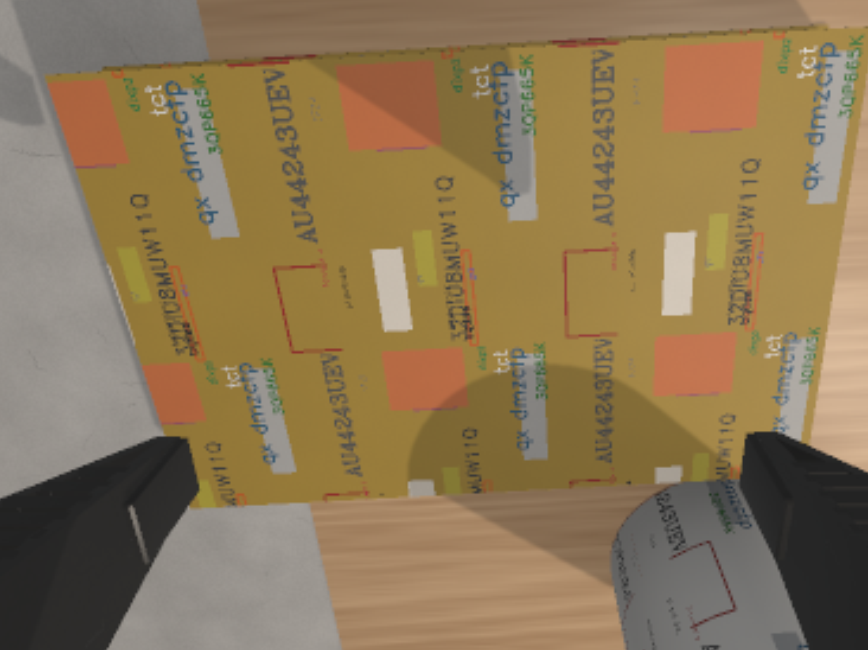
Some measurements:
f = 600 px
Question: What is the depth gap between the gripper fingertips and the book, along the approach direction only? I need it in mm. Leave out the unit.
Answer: 54

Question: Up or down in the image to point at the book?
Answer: up

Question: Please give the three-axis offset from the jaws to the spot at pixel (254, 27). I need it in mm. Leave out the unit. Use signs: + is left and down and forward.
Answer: [58, -74, 73]

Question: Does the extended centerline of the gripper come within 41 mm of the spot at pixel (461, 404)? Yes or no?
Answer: yes

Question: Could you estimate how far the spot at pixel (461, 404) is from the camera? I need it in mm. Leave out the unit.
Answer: 170

